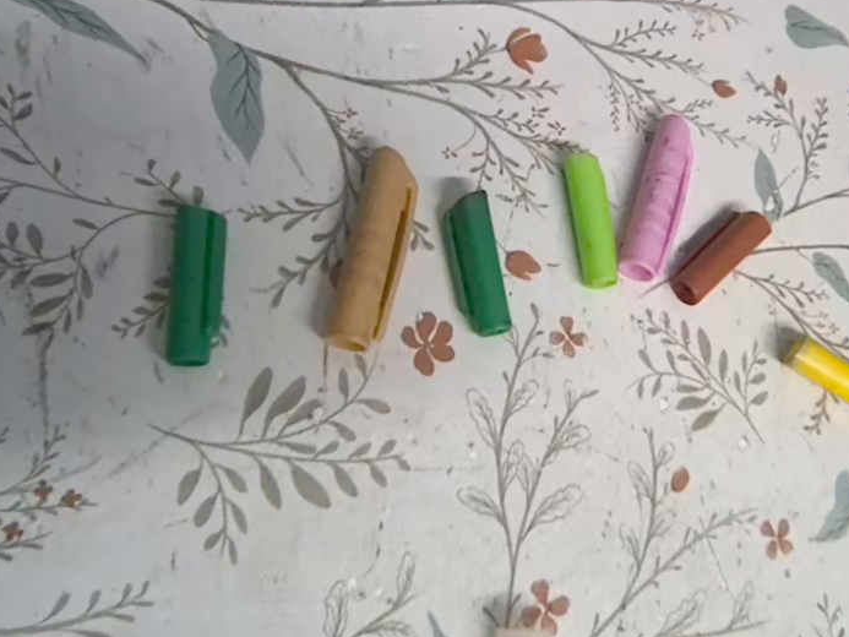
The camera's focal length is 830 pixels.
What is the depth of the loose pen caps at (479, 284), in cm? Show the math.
True size ≈ 4.1 cm
Edge pixels: (462, 196), (490, 335)
Apparent size = √((490 − 462)² + (335 − 196)²) = 142 px
Distance = focal length × true size / apparent size = 830 × 4.1 / 142 = 24.0 cm
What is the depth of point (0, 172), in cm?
22.1
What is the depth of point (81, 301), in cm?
21.9
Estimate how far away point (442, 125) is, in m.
0.272
